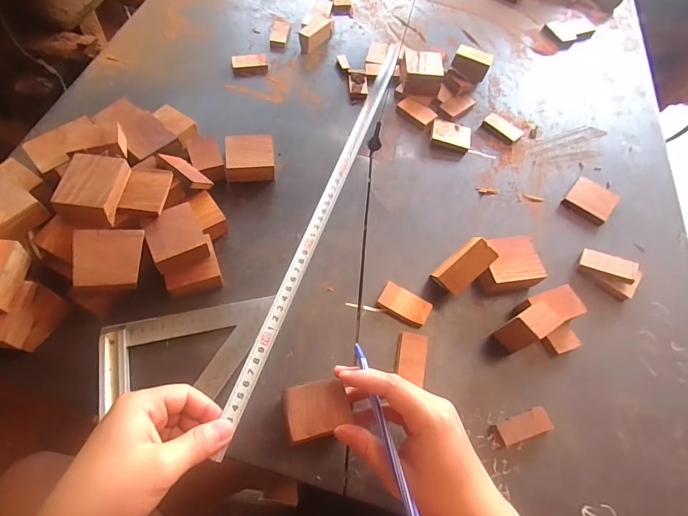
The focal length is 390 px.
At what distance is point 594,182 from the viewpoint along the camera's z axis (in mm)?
576

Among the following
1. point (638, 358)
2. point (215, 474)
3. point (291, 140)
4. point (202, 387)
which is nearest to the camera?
point (202, 387)

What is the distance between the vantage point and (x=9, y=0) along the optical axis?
58.8cm

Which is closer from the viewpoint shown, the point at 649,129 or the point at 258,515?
the point at 258,515

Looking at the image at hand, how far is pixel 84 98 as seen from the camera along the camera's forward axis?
0.524 meters

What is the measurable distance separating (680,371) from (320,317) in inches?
15.37

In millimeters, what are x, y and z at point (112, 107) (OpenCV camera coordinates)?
(-310, -201, 491)

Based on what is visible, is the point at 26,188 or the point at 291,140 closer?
the point at 26,188

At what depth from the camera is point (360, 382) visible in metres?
0.318

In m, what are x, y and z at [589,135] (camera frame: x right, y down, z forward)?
(0.361, -0.184, 0.632)

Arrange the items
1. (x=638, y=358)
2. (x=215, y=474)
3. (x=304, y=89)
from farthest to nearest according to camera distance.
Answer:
(x=215, y=474), (x=304, y=89), (x=638, y=358)

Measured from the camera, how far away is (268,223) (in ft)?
1.564

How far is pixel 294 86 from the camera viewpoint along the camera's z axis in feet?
1.973

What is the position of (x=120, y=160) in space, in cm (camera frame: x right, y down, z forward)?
(-23.5, -10.2, 38.7)

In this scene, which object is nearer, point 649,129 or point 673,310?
point 673,310

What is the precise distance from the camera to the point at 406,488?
11.30 inches

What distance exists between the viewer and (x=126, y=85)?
55.3cm

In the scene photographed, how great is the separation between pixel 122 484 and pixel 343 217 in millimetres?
354

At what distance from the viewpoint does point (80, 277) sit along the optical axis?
0.333m

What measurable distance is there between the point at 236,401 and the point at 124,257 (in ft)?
0.566

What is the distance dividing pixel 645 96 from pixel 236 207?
68.5 cm

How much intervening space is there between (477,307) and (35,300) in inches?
18.15

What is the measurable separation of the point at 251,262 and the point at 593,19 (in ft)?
2.647
